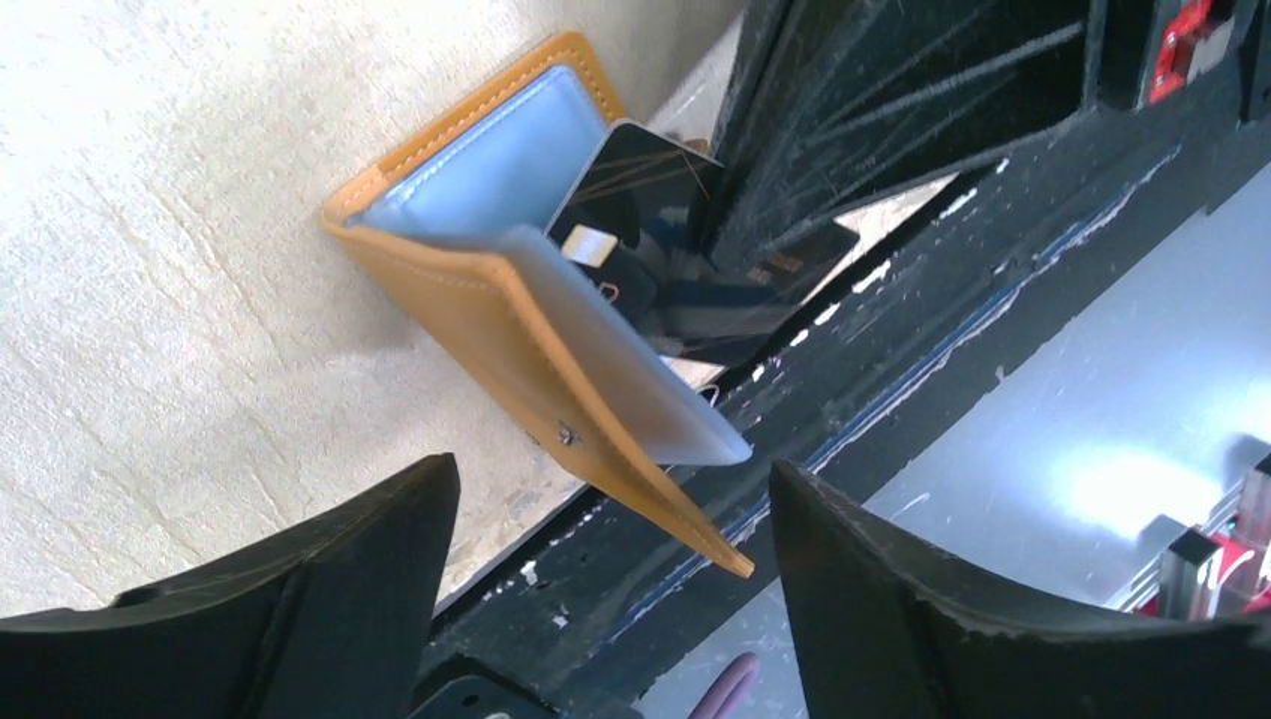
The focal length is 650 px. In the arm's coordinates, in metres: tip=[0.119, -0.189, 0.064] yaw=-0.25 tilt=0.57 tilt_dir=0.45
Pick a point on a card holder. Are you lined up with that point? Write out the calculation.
Card holder: at (438, 217)
Going straight down, the gripper lands at: (532, 364)
Offset right in the image ≈ -0.023 m
Offset up in the image ≈ 0.048 m
Image right, in the arm's axes = (cos(yaw), sin(yaw)) = (cos(-0.25), sin(-0.25)) = (0.969, -0.247)
Image up, in the arm's axes = (-sin(yaw), cos(yaw)) = (0.247, 0.969)
Move = offset right × image right + offset up × image up = -0.023 × (0.969, -0.247) + 0.048 × (0.247, 0.969) = (-0.010, 0.052) m
New position = tip + move = (0.119, -0.189) + (-0.010, 0.052) = (0.109, -0.137) m
Distance to move = √((-0.010)² + 0.052²) = 0.053 m
Lined up (within 0.02 m)? 0.053 ≥ 0.02, so no
